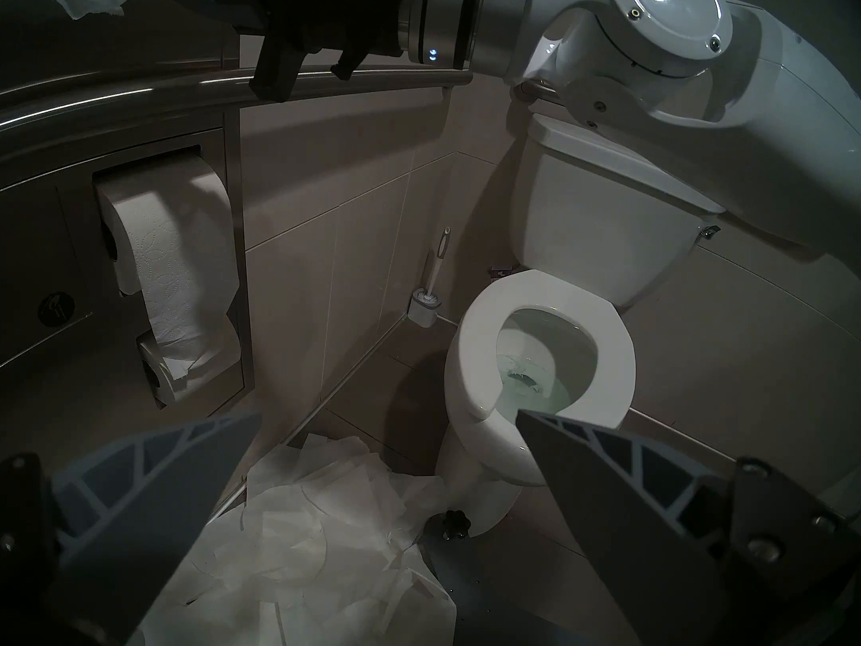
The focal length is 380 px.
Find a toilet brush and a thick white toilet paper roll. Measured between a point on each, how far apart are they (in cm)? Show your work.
Toilet brush: at (425, 305), depth ≈ 139.5 cm
Thick white toilet paper roll: at (167, 215), depth ≈ 35.7 cm
Offset across the image ≈ 36.3 cm
Depth offset = 139.5 − 35.7 = 103.8 cm
Distance = √(offset across the image² + depth offset²) = √(36.3² + 103.8²) = 110.0 cm
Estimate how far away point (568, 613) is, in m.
0.757
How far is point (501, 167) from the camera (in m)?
1.099
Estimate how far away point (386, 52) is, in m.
0.215
